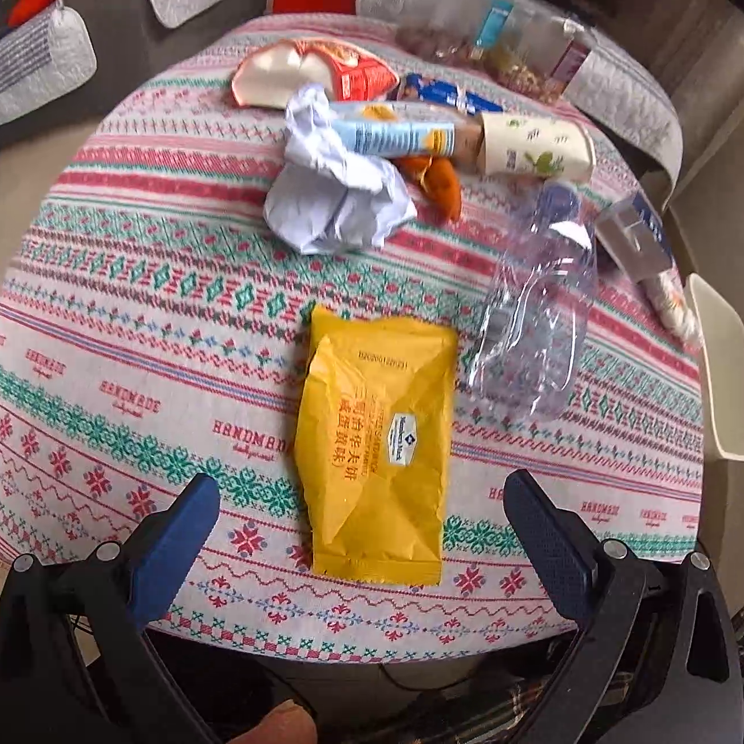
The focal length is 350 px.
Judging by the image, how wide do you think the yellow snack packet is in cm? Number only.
7.0
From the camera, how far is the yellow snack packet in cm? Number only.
15.8
